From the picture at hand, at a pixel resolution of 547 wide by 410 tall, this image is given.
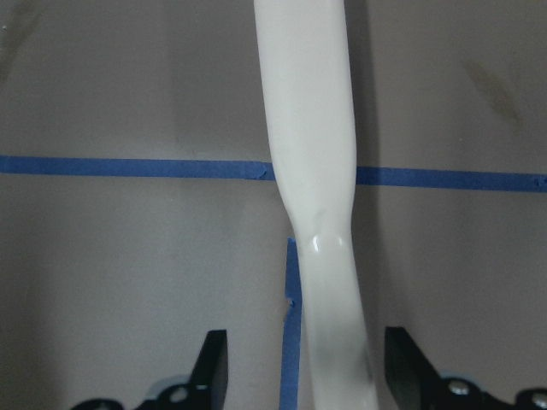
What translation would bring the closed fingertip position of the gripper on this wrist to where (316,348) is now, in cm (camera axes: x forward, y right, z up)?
(1.4, 0.6, -0.6)

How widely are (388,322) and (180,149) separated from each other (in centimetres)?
15.2

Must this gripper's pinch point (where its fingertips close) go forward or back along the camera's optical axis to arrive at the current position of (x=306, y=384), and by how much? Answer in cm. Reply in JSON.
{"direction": "forward", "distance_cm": 6.3}

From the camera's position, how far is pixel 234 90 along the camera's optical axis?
0.225 meters

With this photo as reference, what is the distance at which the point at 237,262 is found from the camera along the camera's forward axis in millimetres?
225

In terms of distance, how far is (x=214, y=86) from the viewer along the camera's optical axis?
0.225 metres

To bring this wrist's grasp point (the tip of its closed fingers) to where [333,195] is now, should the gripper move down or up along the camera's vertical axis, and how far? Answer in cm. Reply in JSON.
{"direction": "up", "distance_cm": 6.2}

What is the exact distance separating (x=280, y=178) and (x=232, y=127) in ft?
0.206

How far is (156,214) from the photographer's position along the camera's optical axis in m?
0.227

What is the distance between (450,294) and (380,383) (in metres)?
0.064

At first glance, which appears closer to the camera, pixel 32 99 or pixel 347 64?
pixel 347 64

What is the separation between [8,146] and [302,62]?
0.590ft

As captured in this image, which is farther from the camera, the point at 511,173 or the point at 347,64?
the point at 511,173

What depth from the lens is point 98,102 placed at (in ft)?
0.747

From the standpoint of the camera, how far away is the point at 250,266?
22.5cm

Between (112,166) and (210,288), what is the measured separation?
89 millimetres

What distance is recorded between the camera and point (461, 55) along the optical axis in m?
0.220

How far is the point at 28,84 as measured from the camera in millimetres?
229

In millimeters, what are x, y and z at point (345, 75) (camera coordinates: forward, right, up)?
(171, 30, 56)

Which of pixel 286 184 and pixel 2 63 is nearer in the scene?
pixel 286 184

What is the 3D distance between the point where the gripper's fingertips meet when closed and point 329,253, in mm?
41

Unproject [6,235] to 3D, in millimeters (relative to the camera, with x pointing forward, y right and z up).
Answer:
(230, -156, -18)

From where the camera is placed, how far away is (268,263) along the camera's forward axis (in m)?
0.224

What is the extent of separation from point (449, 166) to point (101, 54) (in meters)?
0.207

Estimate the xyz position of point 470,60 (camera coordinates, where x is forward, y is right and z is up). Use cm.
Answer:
(22.0, 10.8, 8.1)
